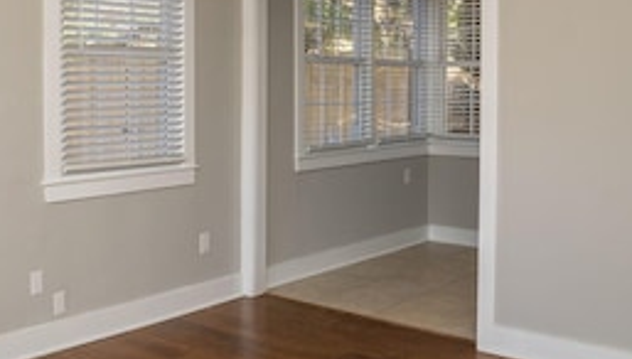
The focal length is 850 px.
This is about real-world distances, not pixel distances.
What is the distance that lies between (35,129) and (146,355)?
134cm

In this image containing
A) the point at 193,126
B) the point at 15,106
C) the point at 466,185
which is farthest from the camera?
the point at 466,185

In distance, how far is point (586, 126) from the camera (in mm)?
4506

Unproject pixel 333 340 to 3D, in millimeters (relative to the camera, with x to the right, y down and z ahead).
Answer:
(75, 902, 4865)

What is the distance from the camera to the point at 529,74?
463 cm

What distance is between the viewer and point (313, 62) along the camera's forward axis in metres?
6.30

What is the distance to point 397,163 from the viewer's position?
7400 mm

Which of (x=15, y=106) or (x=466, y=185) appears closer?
(x=15, y=106)

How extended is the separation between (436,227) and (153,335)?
372 cm

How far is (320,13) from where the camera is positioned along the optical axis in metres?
6.36

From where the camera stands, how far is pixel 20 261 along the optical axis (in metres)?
4.23

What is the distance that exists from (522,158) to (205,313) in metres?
2.08

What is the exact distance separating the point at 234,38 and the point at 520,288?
2.32 meters

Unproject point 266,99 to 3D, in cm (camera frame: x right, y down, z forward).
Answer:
(-35, -54, 573)

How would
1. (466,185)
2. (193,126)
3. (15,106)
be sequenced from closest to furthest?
(15,106) < (193,126) < (466,185)

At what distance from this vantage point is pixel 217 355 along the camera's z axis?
4.51 m

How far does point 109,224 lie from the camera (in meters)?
4.74

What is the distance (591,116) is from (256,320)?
2.19 meters

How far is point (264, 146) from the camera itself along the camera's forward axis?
5.74m

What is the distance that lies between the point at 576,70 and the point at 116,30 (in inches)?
95.3

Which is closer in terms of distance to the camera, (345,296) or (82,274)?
(82,274)

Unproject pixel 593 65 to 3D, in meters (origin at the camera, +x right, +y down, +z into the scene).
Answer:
(1.33, -0.57, 4.46)
